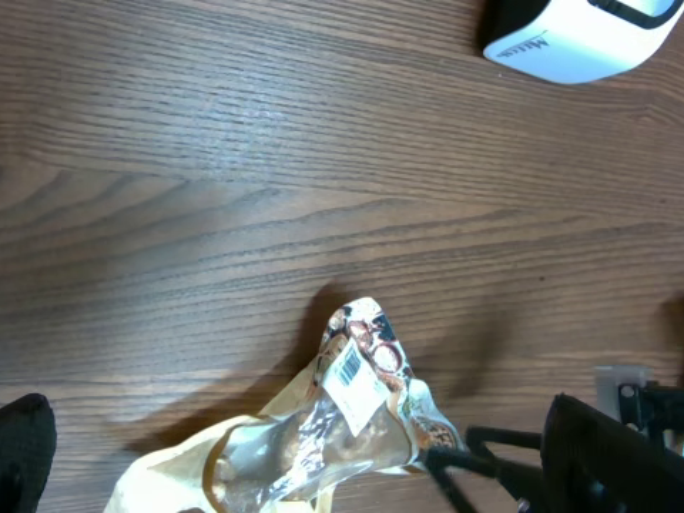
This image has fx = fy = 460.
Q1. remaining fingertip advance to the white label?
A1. 0.151 m

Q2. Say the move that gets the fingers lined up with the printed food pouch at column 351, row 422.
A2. right: 0.037 m, then down: 0.145 m

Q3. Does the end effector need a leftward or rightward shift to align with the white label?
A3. right

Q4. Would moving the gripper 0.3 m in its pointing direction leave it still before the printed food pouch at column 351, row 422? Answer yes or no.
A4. no

